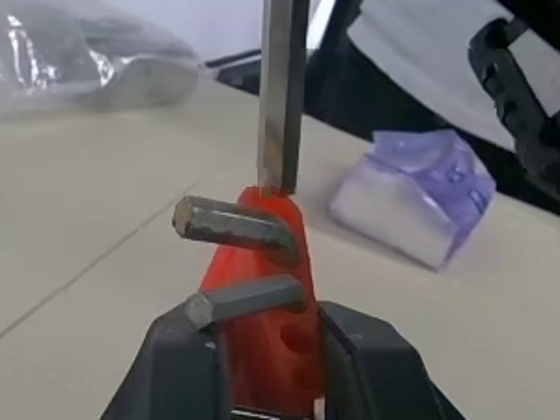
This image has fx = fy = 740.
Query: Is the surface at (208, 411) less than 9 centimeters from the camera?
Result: yes
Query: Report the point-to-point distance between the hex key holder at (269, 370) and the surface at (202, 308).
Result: approximately 1.3 centimeters
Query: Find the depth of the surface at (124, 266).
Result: approximately 43.8 centimeters
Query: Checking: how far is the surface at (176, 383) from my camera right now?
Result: approximately 7.1 centimeters
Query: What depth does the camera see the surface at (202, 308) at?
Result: approximately 8.6 centimeters
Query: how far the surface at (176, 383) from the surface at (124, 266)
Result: approximately 37.7 centimeters
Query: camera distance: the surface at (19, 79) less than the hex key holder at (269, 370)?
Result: no
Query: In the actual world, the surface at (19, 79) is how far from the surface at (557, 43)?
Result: approximately 54.0 centimeters
